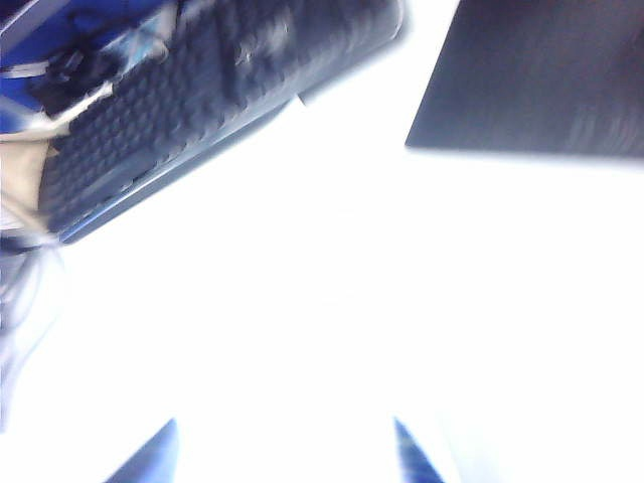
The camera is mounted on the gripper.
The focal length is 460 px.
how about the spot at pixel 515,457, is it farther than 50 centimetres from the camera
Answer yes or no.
no

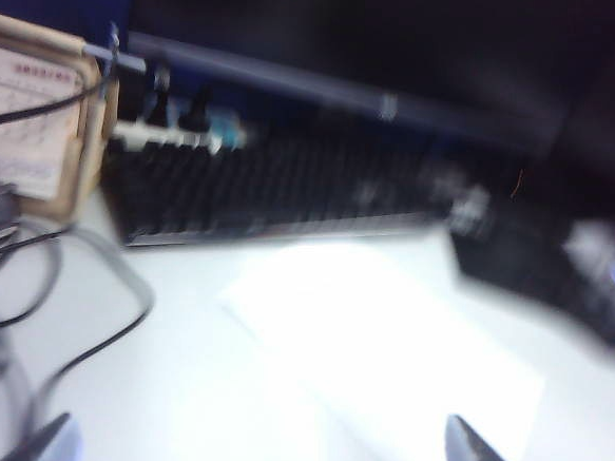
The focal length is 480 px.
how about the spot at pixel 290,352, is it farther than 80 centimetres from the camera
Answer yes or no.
no

